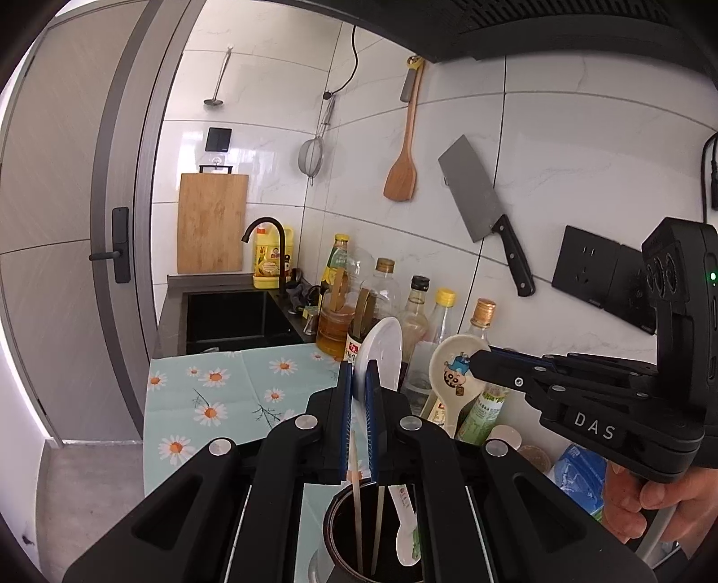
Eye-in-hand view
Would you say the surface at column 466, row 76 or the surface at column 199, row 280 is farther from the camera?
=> surface at column 199, row 280
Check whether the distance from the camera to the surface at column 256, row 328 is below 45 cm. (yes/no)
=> No.
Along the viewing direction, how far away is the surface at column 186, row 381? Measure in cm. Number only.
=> 45.6
